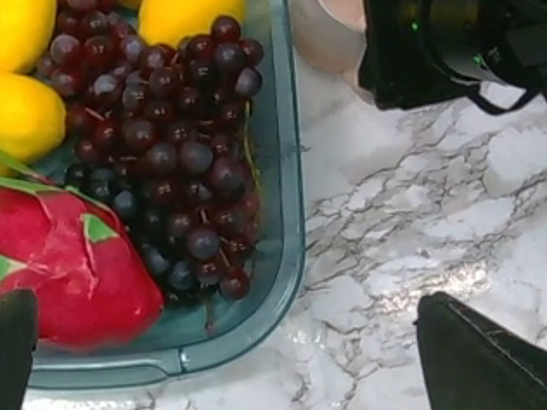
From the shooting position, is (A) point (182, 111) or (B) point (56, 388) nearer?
(B) point (56, 388)

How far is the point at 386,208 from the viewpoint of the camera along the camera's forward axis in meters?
0.51

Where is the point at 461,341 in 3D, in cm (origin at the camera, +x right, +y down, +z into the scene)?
(3.3, 2.4, 11.9)

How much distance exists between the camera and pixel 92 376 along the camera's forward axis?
0.38 metres

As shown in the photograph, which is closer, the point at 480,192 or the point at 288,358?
the point at 288,358

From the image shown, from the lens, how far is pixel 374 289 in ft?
1.61

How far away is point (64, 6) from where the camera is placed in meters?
0.49

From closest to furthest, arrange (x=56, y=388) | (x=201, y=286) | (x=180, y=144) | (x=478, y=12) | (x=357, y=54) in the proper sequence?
(x=478, y=12) → (x=56, y=388) → (x=180, y=144) → (x=201, y=286) → (x=357, y=54)

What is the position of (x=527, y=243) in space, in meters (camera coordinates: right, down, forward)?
(0.192, 0.029, 0.519)

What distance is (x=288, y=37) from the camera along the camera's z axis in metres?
0.46

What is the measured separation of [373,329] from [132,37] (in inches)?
10.55

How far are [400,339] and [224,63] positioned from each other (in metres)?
0.23

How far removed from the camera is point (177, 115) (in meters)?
0.43

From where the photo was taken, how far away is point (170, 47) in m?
0.46

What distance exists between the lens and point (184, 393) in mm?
452

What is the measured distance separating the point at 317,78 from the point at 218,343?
24.8 cm

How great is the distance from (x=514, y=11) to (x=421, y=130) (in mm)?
284

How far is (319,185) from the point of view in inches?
20.19

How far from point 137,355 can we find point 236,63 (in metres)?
0.20

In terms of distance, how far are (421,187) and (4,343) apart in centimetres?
42.9

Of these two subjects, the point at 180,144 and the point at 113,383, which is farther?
the point at 180,144

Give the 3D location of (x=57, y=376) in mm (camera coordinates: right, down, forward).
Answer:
(-121, 96, 373)

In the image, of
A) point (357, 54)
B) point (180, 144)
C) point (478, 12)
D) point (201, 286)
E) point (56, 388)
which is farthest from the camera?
point (357, 54)
